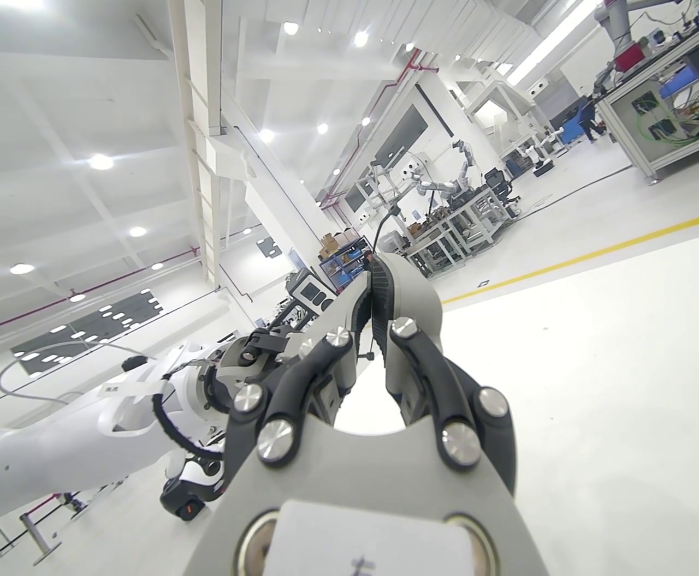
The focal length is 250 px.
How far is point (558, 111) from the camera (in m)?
5.434
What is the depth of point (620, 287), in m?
0.400
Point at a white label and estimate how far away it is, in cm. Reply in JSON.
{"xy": [317, 539], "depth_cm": 4.6}
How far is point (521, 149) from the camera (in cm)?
559.1
